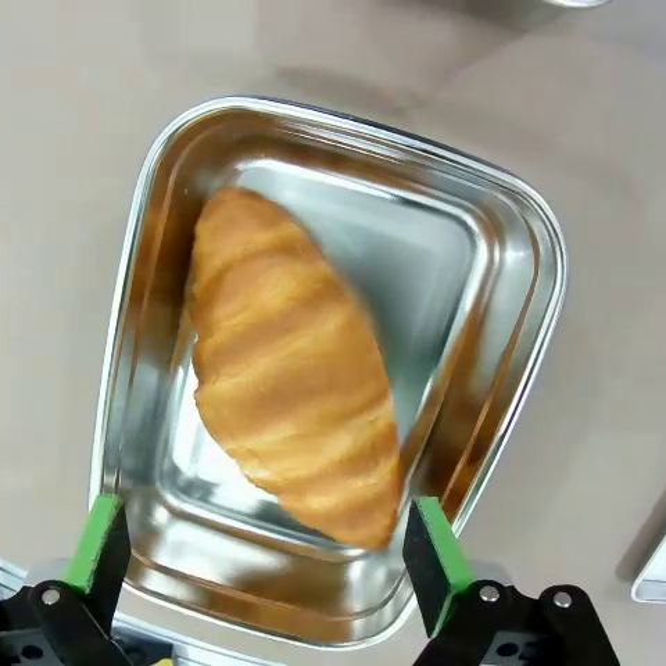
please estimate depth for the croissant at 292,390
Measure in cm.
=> 15.9 centimeters
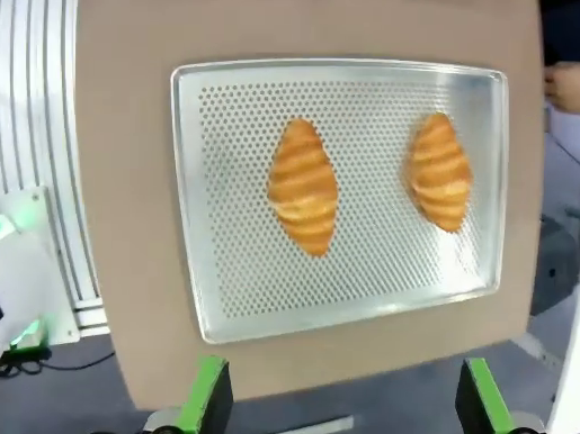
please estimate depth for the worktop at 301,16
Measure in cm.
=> 39.3 centimeters
